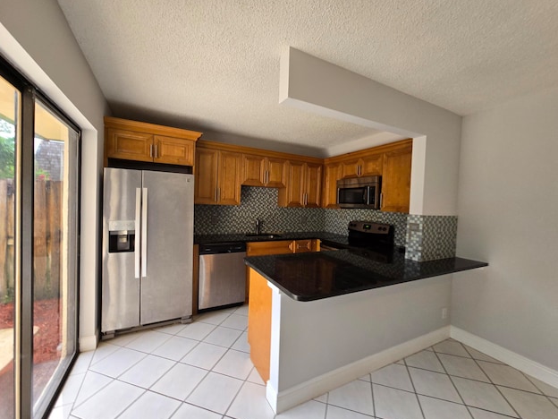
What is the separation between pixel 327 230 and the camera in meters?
4.52

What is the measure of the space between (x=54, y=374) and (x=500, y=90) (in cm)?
426

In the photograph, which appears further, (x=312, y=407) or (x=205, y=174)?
(x=205, y=174)

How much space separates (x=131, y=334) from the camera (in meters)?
2.42

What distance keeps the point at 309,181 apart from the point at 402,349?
268 cm

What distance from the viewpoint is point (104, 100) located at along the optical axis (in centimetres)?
232

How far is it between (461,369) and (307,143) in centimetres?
341

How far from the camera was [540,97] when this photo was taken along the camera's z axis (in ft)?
6.40

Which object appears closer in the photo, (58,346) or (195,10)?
(195,10)

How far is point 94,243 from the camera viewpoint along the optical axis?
6.92 feet

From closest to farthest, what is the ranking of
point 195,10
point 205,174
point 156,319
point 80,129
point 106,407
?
point 195,10 → point 106,407 → point 80,129 → point 156,319 → point 205,174

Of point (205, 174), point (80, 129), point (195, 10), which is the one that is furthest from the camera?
point (205, 174)

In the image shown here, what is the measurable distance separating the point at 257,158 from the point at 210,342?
251 cm

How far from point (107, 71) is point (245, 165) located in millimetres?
1888

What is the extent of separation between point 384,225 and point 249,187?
83.7 inches

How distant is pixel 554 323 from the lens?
1878 millimetres

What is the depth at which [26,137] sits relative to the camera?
3.97ft

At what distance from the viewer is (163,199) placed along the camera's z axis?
249 centimetres

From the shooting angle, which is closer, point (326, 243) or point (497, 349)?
point (497, 349)

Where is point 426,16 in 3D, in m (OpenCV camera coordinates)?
(0.78, -1.01, 1.20)

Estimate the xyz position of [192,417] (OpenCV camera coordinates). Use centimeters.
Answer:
(-56, 135, 147)

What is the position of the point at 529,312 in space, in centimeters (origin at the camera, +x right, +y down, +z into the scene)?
(222, 91, 201)

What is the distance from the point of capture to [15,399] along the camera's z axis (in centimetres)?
120
